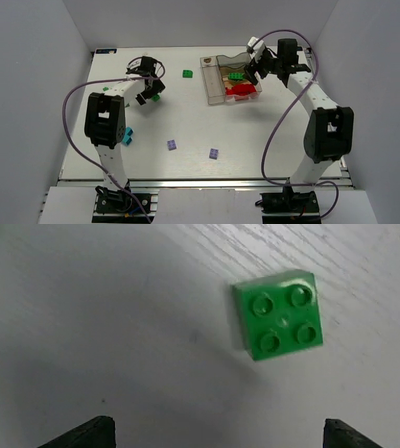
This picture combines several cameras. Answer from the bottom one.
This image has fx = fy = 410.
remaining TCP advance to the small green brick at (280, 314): 4.8cm.
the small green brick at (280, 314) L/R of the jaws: Right.
